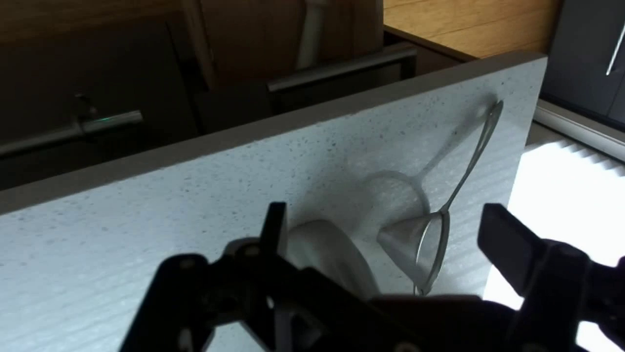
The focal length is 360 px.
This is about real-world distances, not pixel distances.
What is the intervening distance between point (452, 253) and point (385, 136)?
24.1 centimetres

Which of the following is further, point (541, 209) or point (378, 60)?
point (541, 209)

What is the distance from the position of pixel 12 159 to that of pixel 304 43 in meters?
0.402

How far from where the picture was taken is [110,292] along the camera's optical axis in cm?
31.7

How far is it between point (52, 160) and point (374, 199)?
29.9 centimetres

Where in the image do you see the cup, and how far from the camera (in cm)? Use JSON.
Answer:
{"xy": [329, 254], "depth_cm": 32.6}

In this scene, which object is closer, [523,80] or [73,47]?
[523,80]

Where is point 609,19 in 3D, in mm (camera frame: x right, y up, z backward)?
(924, 494, -1125)

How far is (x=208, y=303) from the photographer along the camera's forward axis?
0.108 m

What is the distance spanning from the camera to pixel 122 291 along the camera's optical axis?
0.322m

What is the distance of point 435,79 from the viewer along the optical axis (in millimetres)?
360

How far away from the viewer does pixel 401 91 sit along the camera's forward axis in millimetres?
344

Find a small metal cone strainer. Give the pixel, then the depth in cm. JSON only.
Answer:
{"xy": [407, 239], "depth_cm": 39.9}

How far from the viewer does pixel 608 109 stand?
4.036 feet

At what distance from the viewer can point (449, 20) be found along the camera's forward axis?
1.370 meters

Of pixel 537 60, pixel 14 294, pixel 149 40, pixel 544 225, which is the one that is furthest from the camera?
pixel 544 225

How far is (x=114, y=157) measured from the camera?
1.010 ft

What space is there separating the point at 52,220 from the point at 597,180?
142.3 centimetres

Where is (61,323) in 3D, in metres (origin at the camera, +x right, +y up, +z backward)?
(-0.222, -0.128, -0.314)
